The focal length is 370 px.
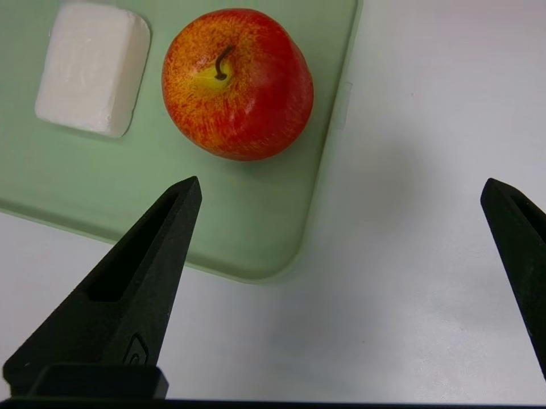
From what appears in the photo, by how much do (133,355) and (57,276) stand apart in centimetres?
25.0

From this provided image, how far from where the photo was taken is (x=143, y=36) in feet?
0.880

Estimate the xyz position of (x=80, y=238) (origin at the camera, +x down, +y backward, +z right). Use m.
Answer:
(0.025, -0.285, -0.141)

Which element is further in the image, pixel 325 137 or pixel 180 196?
pixel 325 137

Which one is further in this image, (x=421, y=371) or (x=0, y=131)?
(x=0, y=131)

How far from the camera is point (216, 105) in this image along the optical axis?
7.23 inches

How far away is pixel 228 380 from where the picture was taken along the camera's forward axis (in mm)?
247

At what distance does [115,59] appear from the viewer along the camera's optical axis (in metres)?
0.253

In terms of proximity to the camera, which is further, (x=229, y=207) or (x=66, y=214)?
(x=66, y=214)

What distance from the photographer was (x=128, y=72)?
26.1 cm

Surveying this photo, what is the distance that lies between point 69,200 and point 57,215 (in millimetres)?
15

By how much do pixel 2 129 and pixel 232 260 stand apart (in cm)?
21.7

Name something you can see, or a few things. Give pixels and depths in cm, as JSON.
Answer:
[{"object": "apple", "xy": [238, 86], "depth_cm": 18.0}]

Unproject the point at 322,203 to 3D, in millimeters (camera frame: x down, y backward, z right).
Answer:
(-1, -237, 33)

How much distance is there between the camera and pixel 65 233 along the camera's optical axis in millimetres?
289

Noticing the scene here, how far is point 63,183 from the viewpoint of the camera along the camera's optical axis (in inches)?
11.44

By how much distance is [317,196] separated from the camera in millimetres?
237

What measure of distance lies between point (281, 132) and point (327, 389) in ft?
0.529
